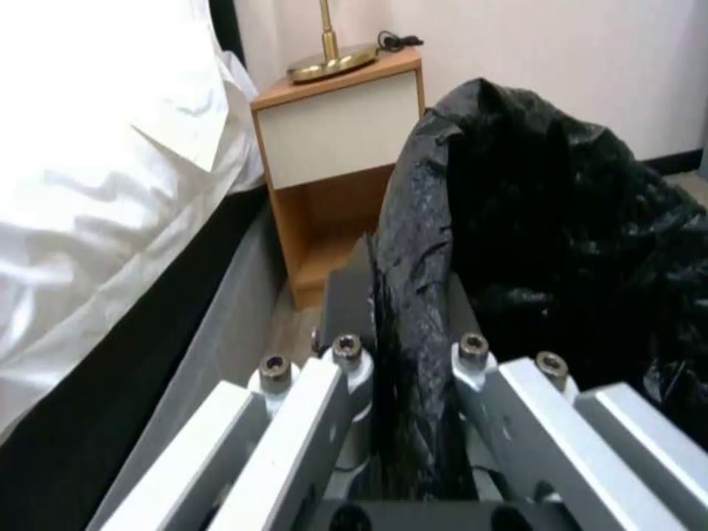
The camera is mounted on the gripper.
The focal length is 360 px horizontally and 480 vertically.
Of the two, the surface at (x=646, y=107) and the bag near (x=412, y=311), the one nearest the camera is the bag near (x=412, y=311).
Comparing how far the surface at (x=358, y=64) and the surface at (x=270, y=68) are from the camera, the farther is the surface at (x=270, y=68).
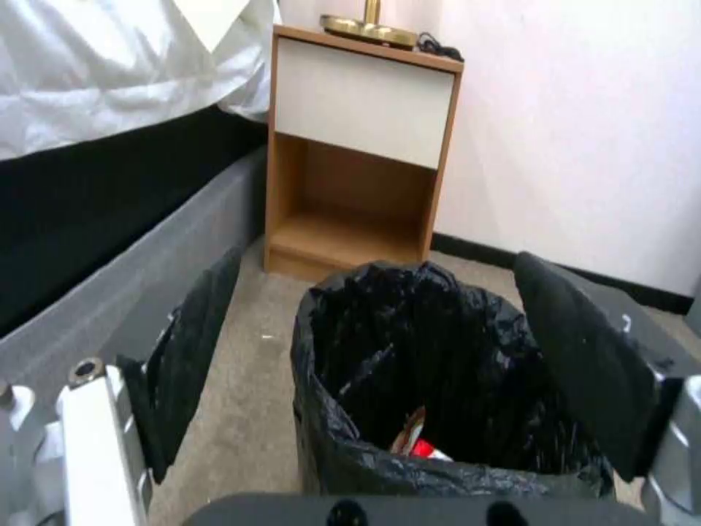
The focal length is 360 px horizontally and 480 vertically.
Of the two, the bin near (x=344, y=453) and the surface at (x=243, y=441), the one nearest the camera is the bin near (x=344, y=453).
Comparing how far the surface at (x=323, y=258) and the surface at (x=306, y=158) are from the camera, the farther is the surface at (x=306, y=158).
